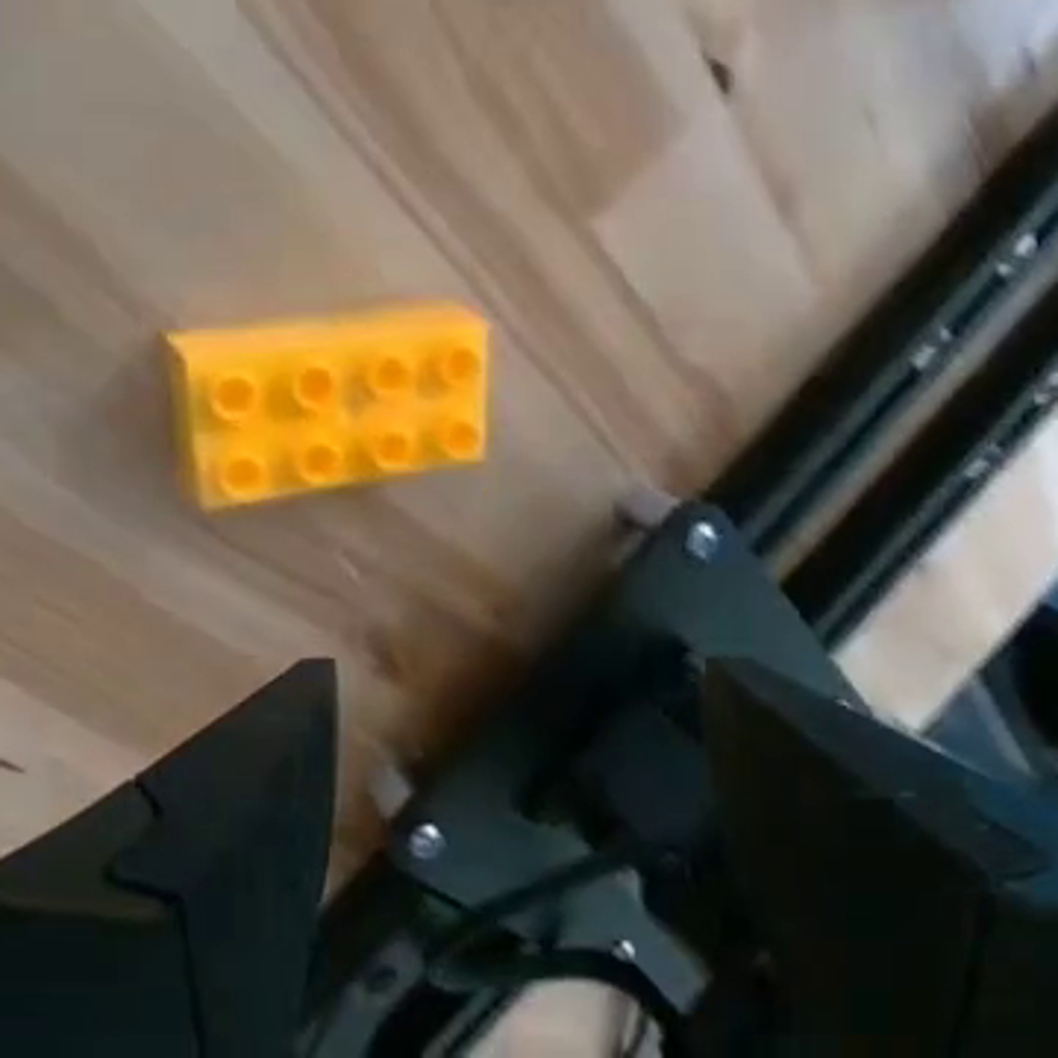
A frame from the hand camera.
the small yellow block est. width:
33 millimetres
the small yellow block len:
65 millimetres
camera range to the small yellow block:
188 millimetres
